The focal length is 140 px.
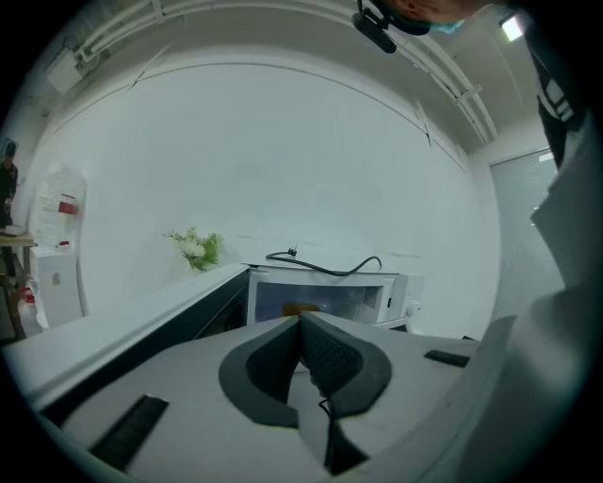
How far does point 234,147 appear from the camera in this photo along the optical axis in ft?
1.712

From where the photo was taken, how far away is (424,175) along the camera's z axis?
2.661 feet

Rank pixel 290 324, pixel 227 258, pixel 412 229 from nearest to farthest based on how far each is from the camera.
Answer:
1. pixel 290 324
2. pixel 227 258
3. pixel 412 229

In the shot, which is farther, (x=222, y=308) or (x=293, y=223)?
(x=293, y=223)

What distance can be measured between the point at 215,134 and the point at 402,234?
3.594ft

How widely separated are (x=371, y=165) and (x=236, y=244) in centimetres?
78.3

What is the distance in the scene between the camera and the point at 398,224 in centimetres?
71.2

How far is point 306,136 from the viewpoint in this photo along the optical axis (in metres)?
0.602

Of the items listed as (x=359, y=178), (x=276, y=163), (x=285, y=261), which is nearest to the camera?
(x=285, y=261)

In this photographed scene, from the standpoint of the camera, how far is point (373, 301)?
33.6cm

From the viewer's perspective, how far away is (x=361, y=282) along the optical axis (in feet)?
0.953

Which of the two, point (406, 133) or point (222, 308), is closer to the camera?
point (222, 308)

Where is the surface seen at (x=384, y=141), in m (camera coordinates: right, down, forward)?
(0.525, -0.640, 0.727)

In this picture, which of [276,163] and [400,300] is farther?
[276,163]

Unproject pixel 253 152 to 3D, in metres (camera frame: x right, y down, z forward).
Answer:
(-0.212, -0.385, 0.542)

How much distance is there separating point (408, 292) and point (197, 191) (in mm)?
786

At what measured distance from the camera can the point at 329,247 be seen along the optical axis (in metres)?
0.604

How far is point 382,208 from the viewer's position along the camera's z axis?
0.686 meters

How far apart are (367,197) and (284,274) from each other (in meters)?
0.622

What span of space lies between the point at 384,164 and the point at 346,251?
1.900 ft

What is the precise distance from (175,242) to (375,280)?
2.004 ft

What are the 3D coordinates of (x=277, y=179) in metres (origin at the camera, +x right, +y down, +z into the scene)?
(-0.106, -0.256, 0.562)

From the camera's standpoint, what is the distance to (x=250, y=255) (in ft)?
1.721
